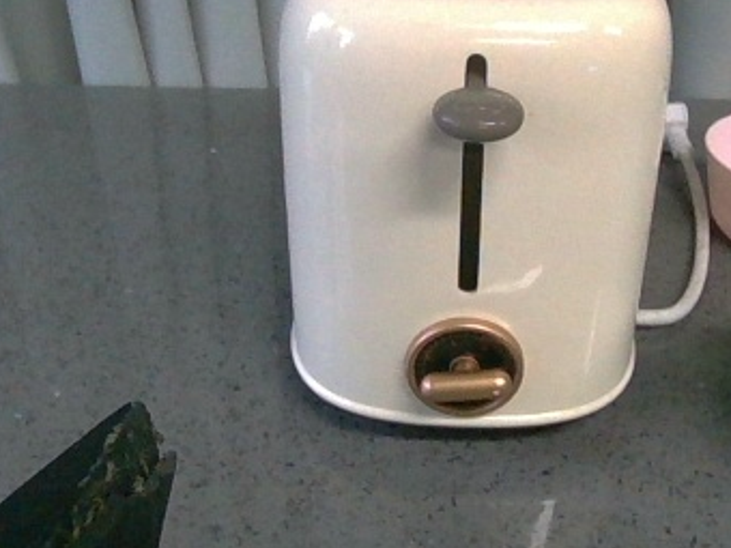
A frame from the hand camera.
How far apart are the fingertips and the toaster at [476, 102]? 0.137 m
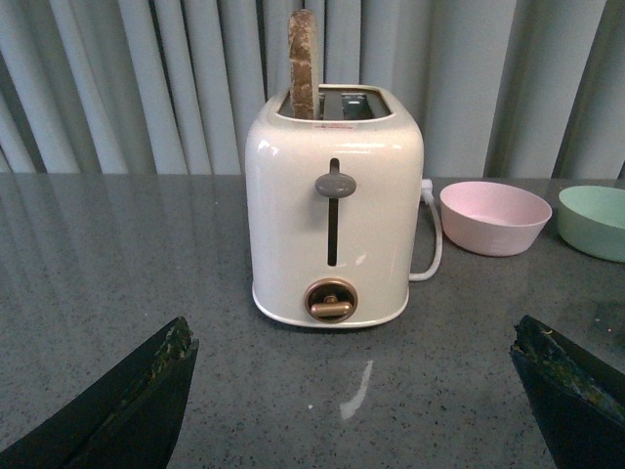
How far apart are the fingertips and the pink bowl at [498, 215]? 0.440 m
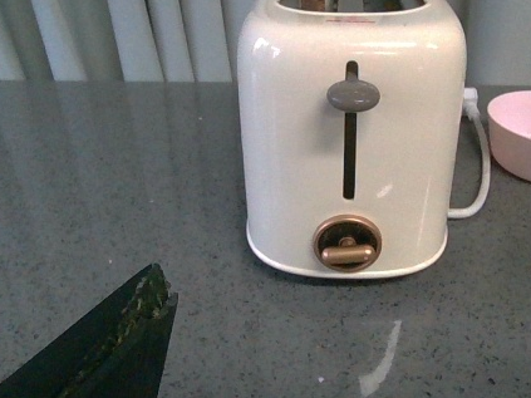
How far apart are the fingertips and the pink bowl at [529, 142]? 0.334 m
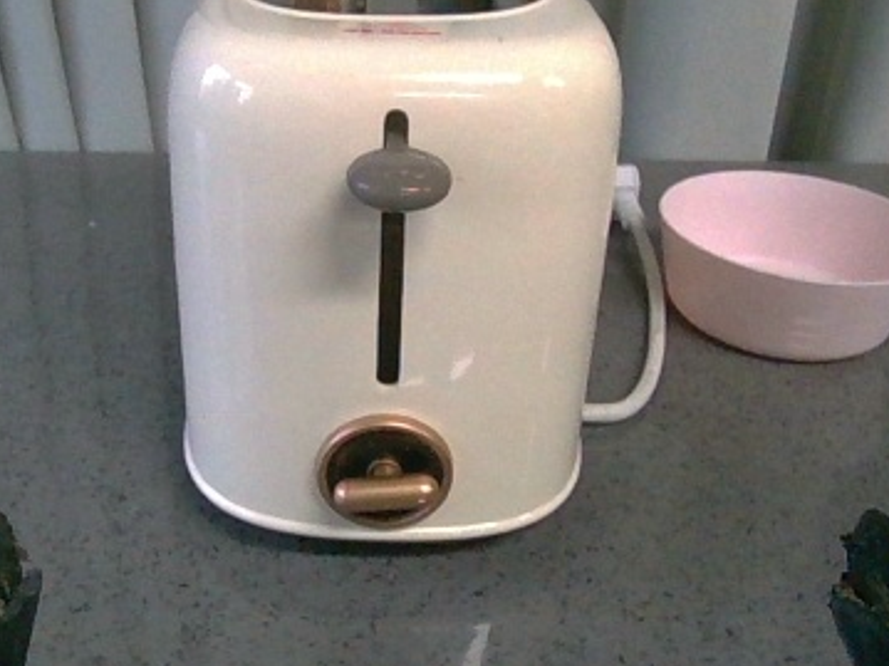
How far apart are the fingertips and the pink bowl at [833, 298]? 0.343 m
